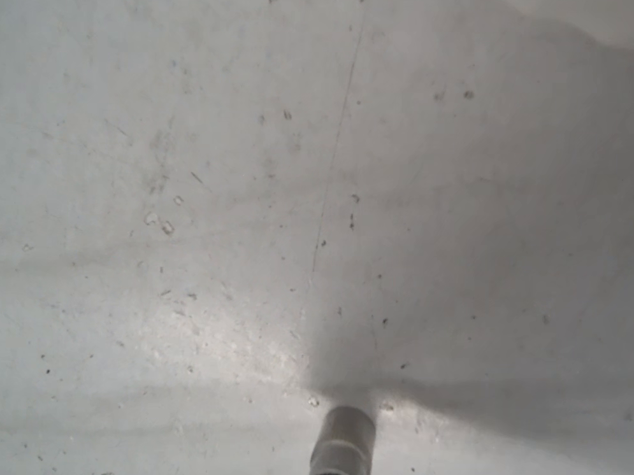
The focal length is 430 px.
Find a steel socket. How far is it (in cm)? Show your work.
Location: (340, 472)
Endpoints: (310, 457), (371, 472)
Apparent size = sqrt((371 - 310)^2 + (472 - 457)^2) = 63 px
Real size: about 1.5 cm
Distance = focal length * real size / apparent size = 430 * 1.5 / 63 = 10.2 cm
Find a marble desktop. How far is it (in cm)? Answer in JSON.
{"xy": [5, 221], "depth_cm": 12.5}
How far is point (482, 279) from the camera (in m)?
0.106
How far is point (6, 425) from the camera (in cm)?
14.5
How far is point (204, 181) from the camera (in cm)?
11.1
